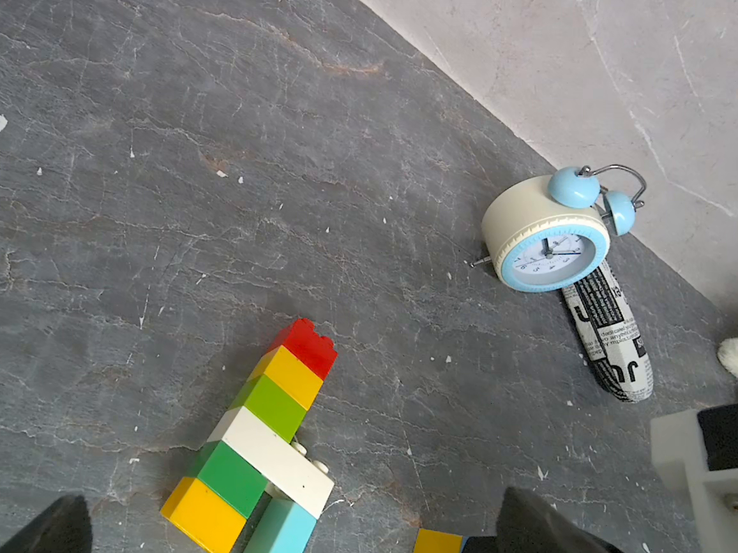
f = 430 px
checking depth order, the spot at pixel 468,58 or the spot at pixel 29,375 nearer the camera? Format: JSON Answer: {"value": "spot at pixel 29,375"}
checking depth order, the spot at pixel 375,159 or the spot at pixel 48,0 nearer the camera? Format: JSON Answer: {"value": "spot at pixel 48,0"}
checking depth order, the spot at pixel 149,339 or the spot at pixel 574,20 nearer the camera? Format: JSON Answer: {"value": "spot at pixel 149,339"}
